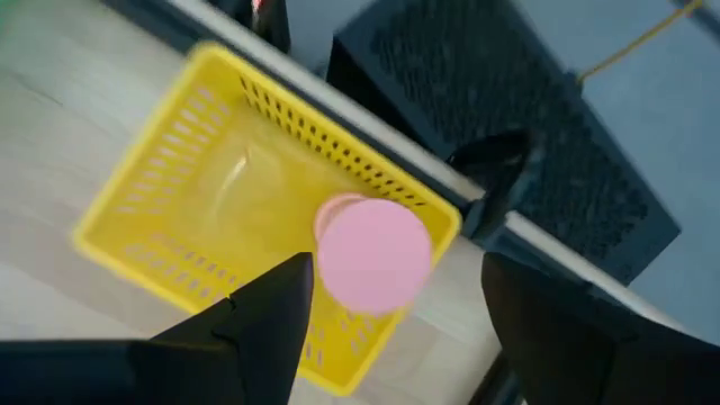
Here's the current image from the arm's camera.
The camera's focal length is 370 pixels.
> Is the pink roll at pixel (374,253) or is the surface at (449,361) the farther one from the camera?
surface at (449,361)
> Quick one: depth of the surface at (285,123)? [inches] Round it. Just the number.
8
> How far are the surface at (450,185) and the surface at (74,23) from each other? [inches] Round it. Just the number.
9
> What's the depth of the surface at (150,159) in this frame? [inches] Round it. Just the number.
6
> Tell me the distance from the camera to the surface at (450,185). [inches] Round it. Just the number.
8
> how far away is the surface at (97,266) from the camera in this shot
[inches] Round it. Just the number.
8
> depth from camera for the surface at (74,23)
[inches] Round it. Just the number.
8
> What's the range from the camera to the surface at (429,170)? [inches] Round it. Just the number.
8
